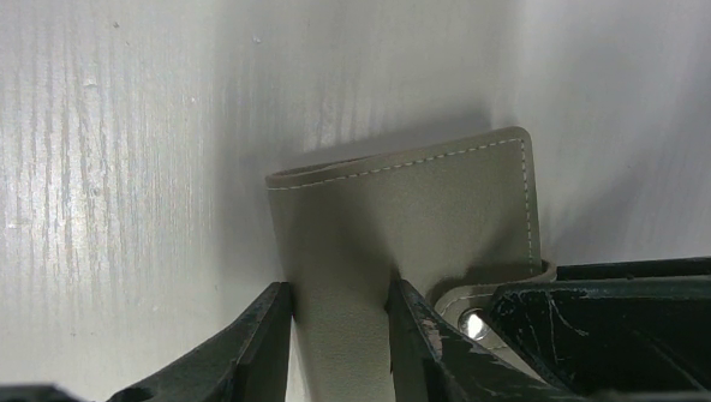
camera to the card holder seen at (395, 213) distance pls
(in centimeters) 14.2 centimeters
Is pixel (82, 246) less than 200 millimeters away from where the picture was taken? Yes
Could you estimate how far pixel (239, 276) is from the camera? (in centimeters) 14.8 centimeters
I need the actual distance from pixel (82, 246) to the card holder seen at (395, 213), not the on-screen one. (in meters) 0.084 meters
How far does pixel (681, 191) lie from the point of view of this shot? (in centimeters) 18.0 centimeters
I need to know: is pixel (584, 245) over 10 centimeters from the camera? Yes
